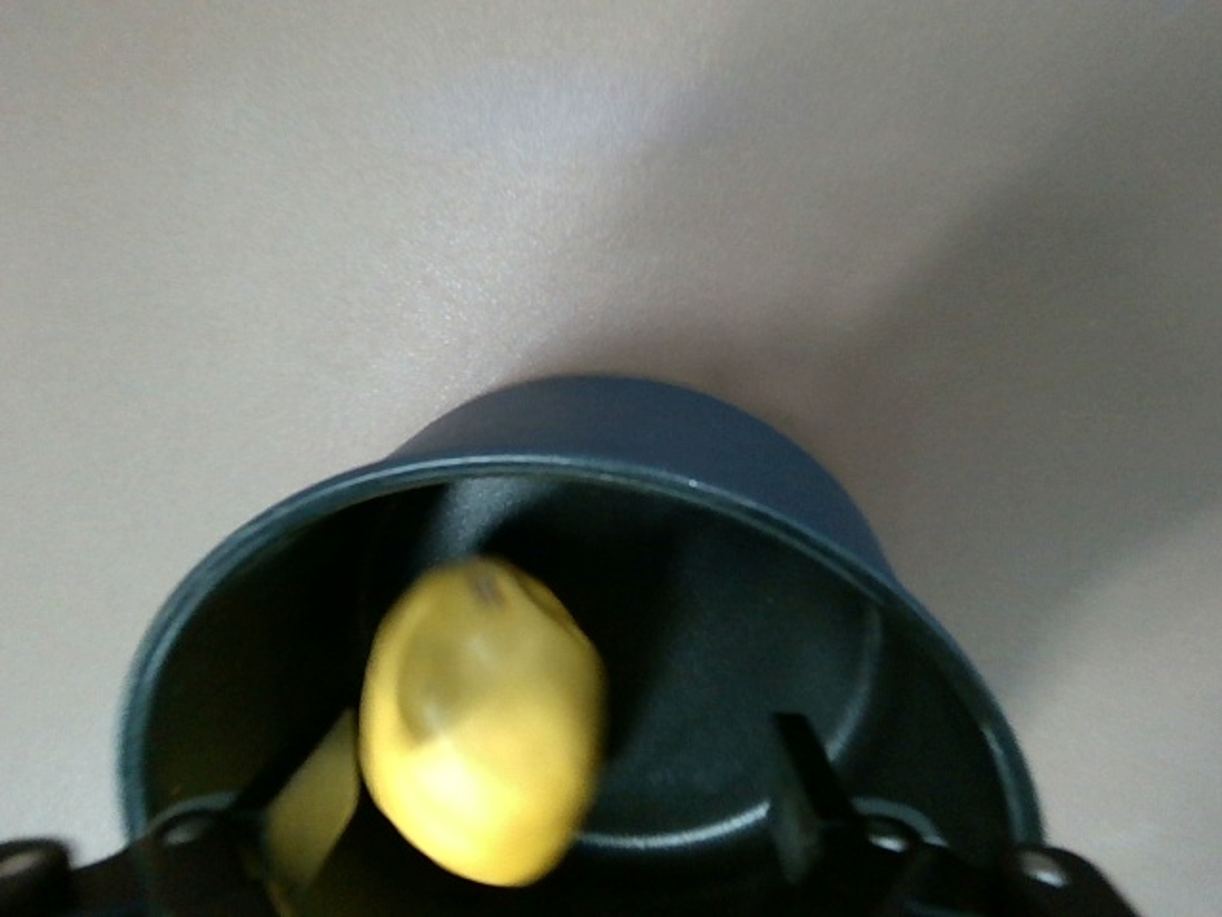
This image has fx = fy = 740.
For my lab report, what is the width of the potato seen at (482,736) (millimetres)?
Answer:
about 55 millimetres
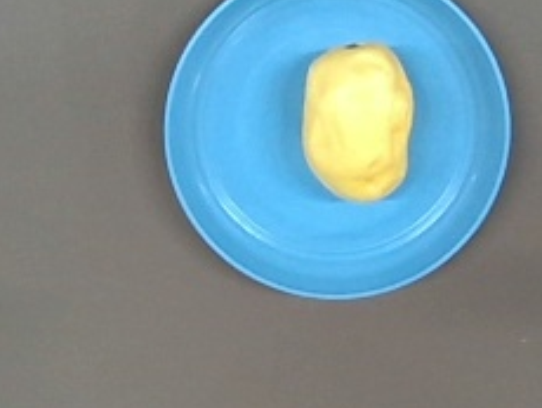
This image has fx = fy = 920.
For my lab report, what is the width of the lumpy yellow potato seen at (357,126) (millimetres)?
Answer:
about 60 millimetres
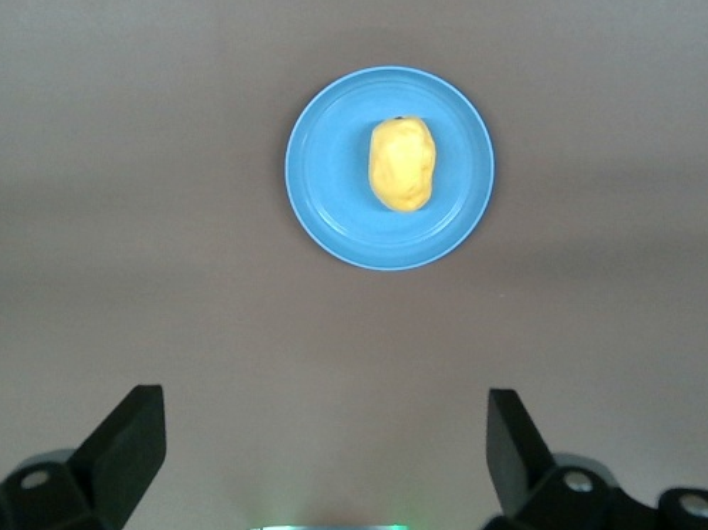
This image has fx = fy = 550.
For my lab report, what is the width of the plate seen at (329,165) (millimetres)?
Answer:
about 200 millimetres
